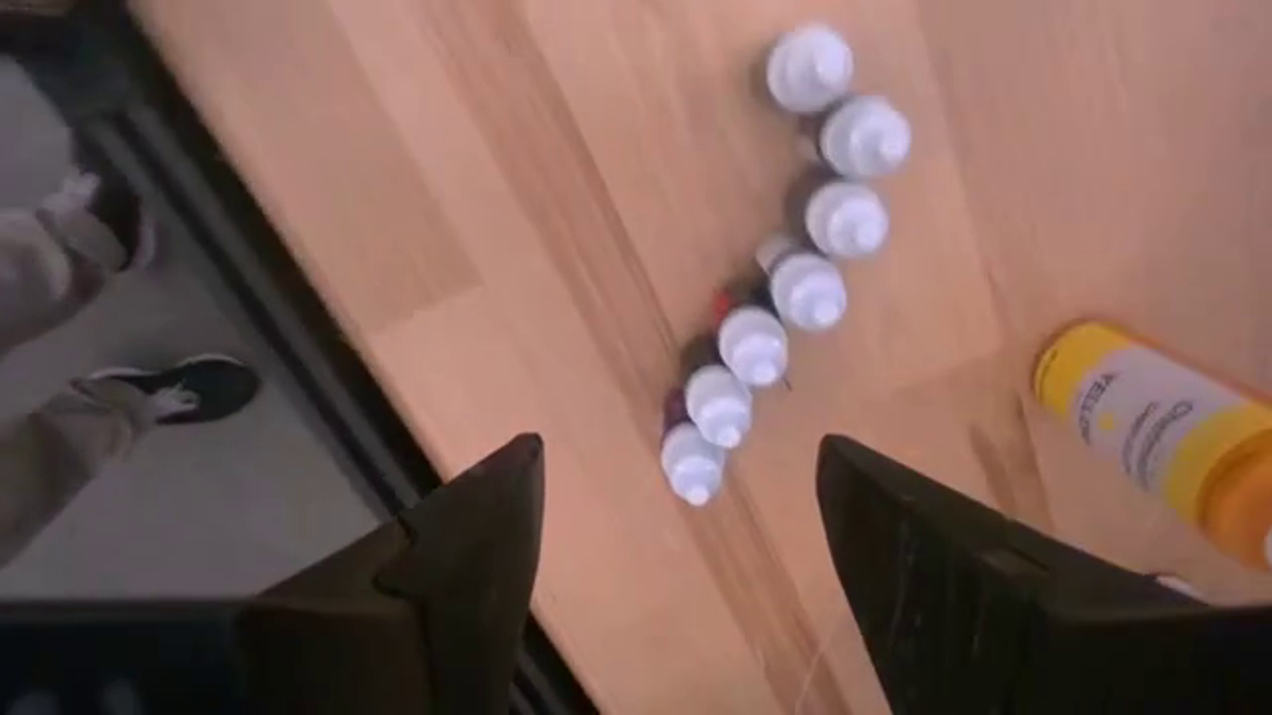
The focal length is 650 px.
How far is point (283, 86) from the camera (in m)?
0.17
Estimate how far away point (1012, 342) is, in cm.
20.1
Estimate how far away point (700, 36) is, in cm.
16.9
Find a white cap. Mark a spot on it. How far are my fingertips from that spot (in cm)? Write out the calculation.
Where the fingertips would meet: at (695, 468), depth: about 10.9 cm
White cap: at (752, 336), depth: about 16.2 cm
Forward = object depth - fingertip depth = 16.2 - 10.9 = 5.3 cm
Right of the fingertips: about 1.9 cm
Down from the fingertips: about -2.4 cm
Total distance = sqrt(forward^2 + right^2 + down^2) = sqrt(5.3^2 + 1.9^2 + (-2.4)^2) = 6.1 cm
